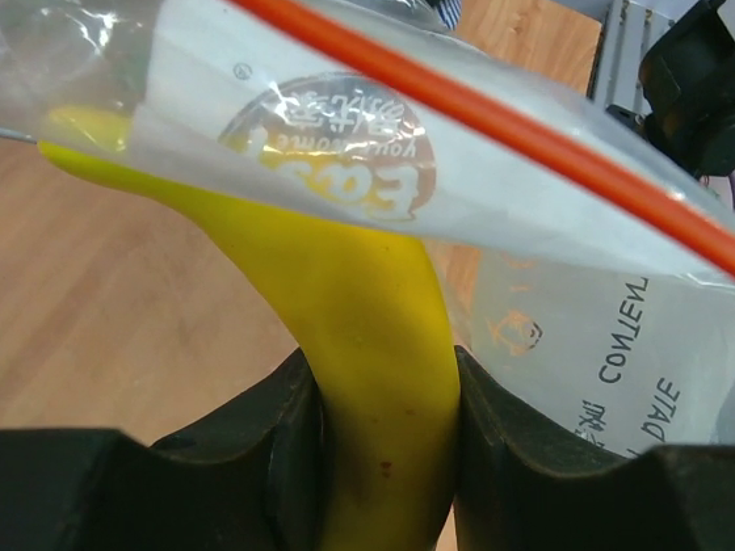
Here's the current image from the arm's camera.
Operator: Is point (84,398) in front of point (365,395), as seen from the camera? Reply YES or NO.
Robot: NO
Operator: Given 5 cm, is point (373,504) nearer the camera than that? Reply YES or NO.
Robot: NO
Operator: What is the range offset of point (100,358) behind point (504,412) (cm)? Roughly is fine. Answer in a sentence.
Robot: My estimate is 20 cm.
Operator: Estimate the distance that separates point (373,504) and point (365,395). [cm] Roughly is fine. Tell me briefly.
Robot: About 3 cm apart.
